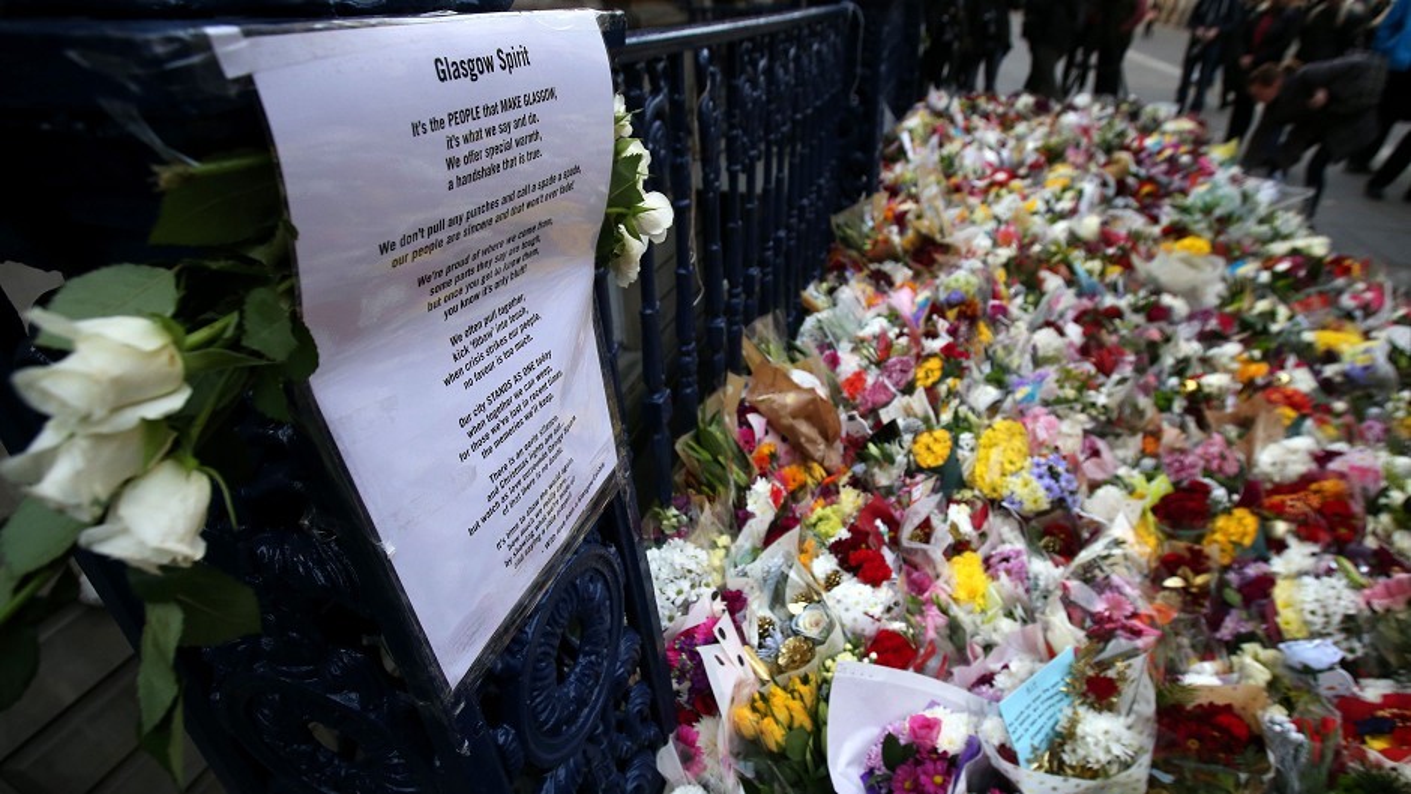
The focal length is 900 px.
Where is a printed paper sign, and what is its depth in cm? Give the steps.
Position in the image: (451, 287)
Edge pixels: (424, 21), (464, 674)
Size in the image = √((464 − 424)² + (674 − 21)²) = 654 px
Real size ≈ 33.8 cm
Distance = focal length × real size / size in the image = 900 × 33.8 / 654 = 46.5 cm
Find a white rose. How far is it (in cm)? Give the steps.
Position in the image: (107, 372)
Edge pixels: (15, 372), (185, 374)
Size in the image = √((185 − 15)² + (374 − 372)²) = 170 px
Real size ≈ 5.9 cm
Distance = focal length × real size / size in the image = 900 × 5.9 / 170 = 31.2 cm
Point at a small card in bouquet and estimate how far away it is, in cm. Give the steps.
Position in the image: (1037, 707)
Edge pixels: (1019, 763), (1069, 649)
Size in the image = √((1069 − 1019)² + (763 − 649)²) = 124 px
Real size ≈ 10.6 cm
Distance = focal length × real size / size in the image = 900 × 10.6 / 124 = 76.9 cm
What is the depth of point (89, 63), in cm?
32.7
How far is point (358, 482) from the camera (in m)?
0.425
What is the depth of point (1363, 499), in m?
0.997
